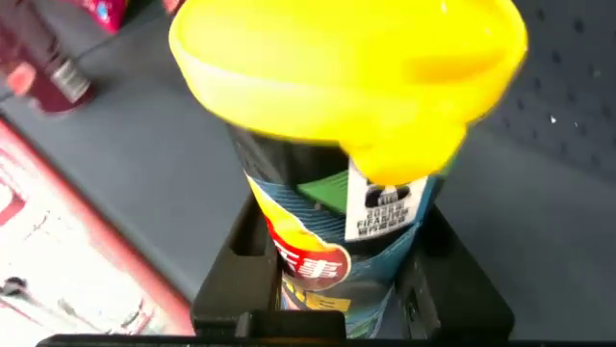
Out of the surface at <174, 113> and the surface at <583, 73>, closest to the camera is the surface at <583, 73>.
Along the camera's viewing axis, the surface at <490, 117> is 12.1 inches out.
As for the surface at <210, 150> and the surface at <96, 87>, the farther away is the surface at <96, 87>.
